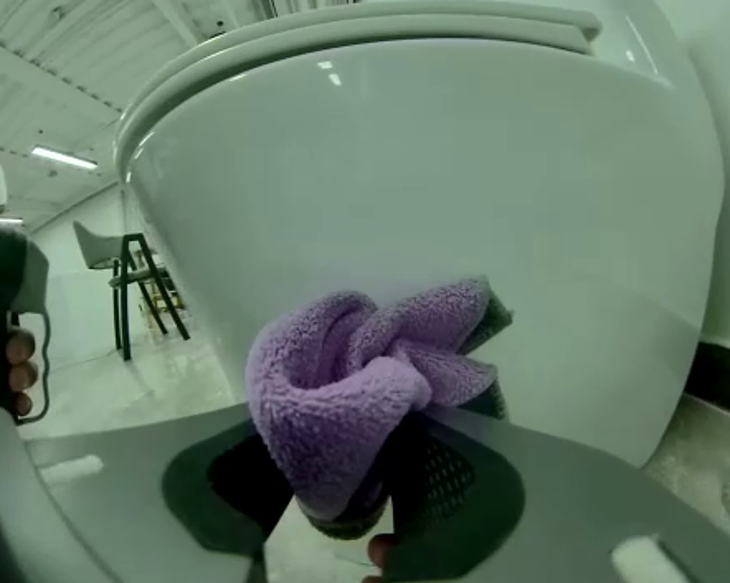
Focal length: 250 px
Estimate how far from the lens the surface at [217, 374] is.
(A) 1456 mm (B) 732 mm
B

what is distance of the surface at [146, 372] to the camera
(A) 1691 mm (B) 773 mm
B

the depth at the surface at [172, 392]?
(A) 1340 mm (B) 131 mm (C) 617 mm (D) 284 mm
C

What depth does the camera see the surface at [190, 408] at?
(A) 2499 mm (B) 526 mm (C) 1146 mm
B

From where this photo was taken, how far away is the surface at [213, 383]?
(A) 1001 mm (B) 437 mm (C) 661 mm
C

Distance of the surface at [142, 278] from the lens?
(A) 2070 mm (B) 280 mm (C) 1062 mm (D) 545 mm
C

